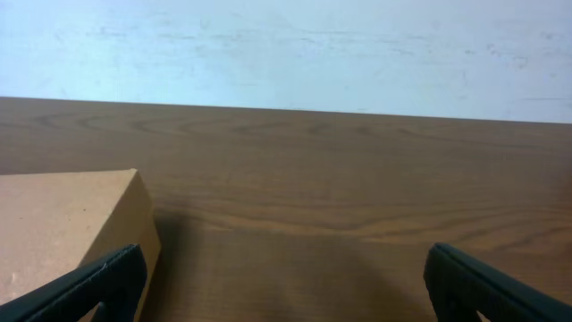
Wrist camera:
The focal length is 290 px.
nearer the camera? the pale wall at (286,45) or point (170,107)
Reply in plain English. It's the pale wall at (286,45).
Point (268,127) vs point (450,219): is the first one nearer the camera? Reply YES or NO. NO
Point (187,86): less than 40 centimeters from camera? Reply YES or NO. NO
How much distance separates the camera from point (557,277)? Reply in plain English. 27.7 centimeters, roughly.
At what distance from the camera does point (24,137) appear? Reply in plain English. I'd say 49.0 centimeters.
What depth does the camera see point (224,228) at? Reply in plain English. Roughly 32.5 centimeters from the viewpoint.
